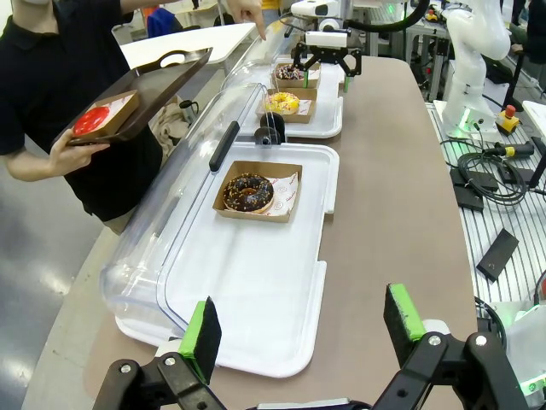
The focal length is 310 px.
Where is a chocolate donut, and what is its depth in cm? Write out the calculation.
Position in the image: (248, 192)
Edge pixels: (223, 193), (273, 193)
Span in pixels = 273 - 223 = 50 px
Physical span ≈ 9.1 cm
Depth = focal length × physical span / span in pixels = 310 × 9.1 / 50 = 56.4 cm
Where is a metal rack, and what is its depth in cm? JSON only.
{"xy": [495, 171], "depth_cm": 76.3}
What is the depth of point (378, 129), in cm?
70.3
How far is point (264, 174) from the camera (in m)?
0.609
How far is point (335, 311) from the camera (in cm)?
42.8
